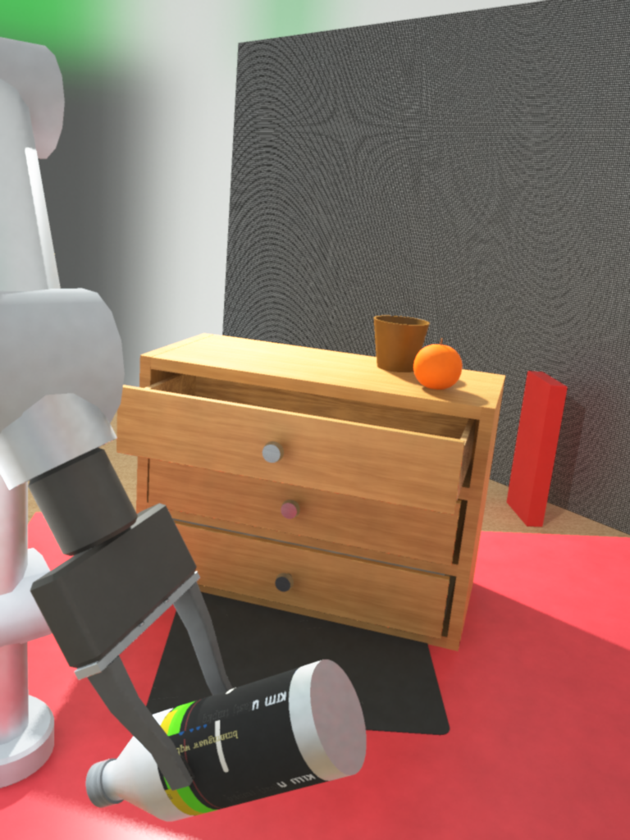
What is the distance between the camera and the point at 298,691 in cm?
48.0

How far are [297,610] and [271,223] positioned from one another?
494.3cm

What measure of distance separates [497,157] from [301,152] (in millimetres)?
1678

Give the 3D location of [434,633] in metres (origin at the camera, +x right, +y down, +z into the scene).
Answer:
(0.171, 0.306, 1.140)

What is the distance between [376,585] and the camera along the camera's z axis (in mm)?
1148

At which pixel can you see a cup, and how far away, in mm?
(399, 341), 1199 mm

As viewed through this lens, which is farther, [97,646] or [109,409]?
[109,409]

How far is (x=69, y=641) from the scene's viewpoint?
0.457 metres

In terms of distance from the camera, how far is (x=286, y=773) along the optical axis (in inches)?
18.69

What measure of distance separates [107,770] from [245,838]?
0.984ft

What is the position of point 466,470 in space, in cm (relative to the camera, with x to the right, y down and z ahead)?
(21.6, 7.2, 113.7)

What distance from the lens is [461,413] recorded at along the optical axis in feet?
3.491

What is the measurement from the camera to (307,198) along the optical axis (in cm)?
549.1

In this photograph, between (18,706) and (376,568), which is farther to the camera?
(376,568)

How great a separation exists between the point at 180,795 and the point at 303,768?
8.9 cm

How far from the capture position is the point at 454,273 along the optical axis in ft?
15.036

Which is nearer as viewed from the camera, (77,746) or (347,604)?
(77,746)

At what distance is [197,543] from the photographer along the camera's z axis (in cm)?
121.5
